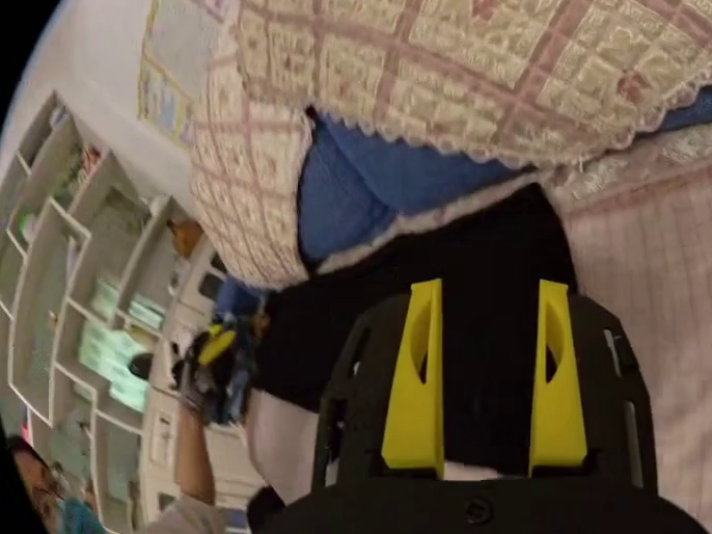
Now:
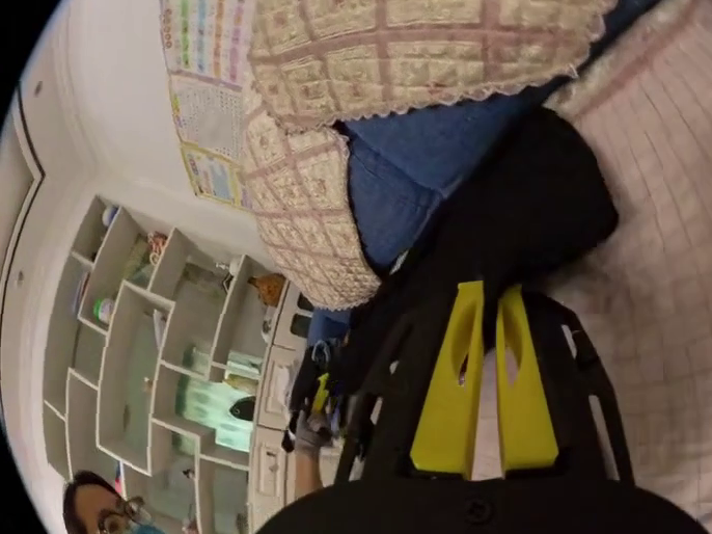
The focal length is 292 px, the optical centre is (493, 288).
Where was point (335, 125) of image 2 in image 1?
[307, 109]
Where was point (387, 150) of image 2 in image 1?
[356, 158]
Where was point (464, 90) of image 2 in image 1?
[465, 144]
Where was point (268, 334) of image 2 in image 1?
[175, 288]
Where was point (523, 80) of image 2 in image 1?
[528, 157]
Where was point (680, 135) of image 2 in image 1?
[659, 297]
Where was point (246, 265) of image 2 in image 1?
[168, 207]
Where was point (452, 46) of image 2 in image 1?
[471, 96]
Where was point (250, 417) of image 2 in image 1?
[146, 376]
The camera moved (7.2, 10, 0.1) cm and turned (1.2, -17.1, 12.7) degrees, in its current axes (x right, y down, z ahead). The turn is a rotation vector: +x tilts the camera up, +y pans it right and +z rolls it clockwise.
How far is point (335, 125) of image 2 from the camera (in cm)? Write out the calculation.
In image 1: (307, 109)
Lens distortion: too large to triangulate
Depth ≈ 58.6 cm
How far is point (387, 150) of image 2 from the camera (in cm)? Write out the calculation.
In image 1: (356, 158)
Lens distortion: too large to triangulate
Depth ≈ 55.8 cm
